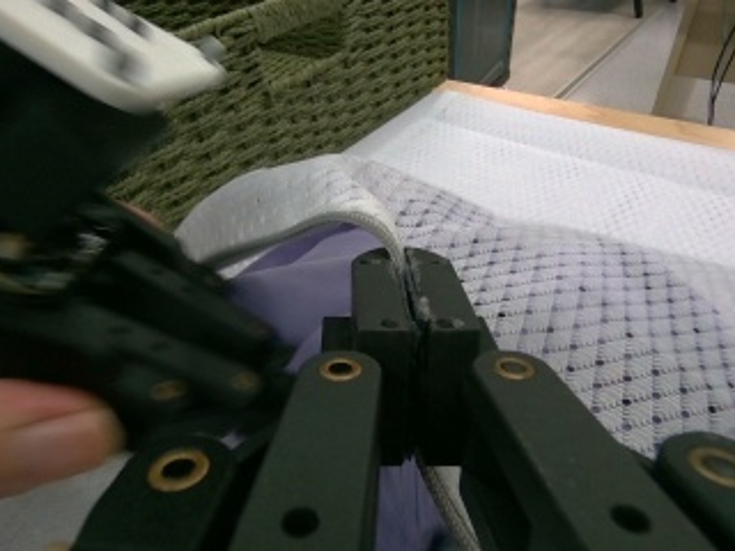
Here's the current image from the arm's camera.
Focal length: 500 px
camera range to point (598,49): 2293 mm.
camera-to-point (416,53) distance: 426 mm.
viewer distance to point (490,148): 381 mm.
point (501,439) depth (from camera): 63 mm.
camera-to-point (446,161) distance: 371 mm.
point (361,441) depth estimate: 58 mm.
